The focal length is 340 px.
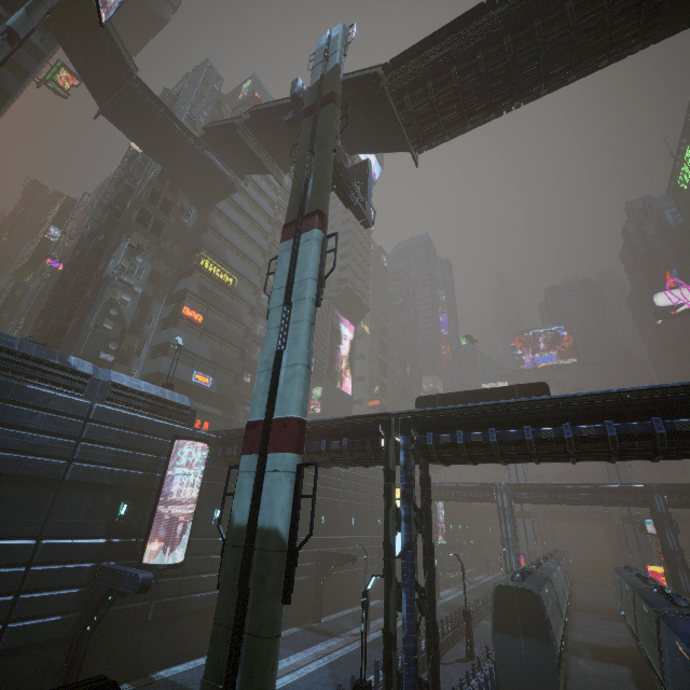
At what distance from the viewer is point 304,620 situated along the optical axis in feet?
88.7

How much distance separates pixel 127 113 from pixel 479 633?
2064 inches

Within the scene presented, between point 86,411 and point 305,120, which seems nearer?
point 86,411

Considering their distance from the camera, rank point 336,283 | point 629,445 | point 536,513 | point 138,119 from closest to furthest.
point 629,445
point 138,119
point 336,283
point 536,513

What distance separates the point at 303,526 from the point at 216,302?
948 inches

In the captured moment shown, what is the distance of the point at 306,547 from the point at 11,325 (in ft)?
138

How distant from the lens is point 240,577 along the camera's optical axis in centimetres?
918

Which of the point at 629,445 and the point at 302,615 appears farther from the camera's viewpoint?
the point at 302,615

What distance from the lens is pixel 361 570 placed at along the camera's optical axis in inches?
1371

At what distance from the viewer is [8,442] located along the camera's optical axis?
14.2 metres

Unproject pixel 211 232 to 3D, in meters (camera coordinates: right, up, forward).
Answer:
(-15.15, 12.82, 39.25)

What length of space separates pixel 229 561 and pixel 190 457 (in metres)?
13.0

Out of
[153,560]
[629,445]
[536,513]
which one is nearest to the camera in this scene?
[629,445]

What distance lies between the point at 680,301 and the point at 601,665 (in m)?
70.5

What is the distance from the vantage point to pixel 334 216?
240ft

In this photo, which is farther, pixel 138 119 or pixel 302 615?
pixel 138 119

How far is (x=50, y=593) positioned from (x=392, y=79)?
2978 centimetres

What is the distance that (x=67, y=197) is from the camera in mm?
48781

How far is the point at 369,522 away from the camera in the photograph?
126 ft

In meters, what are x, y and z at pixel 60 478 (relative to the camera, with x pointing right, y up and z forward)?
(-12.77, -5.99, 15.51)

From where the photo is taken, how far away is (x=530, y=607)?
1728 centimetres

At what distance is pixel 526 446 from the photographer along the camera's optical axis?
13.8m

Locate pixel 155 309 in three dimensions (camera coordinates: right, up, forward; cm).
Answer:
(-1894, 351, 3453)
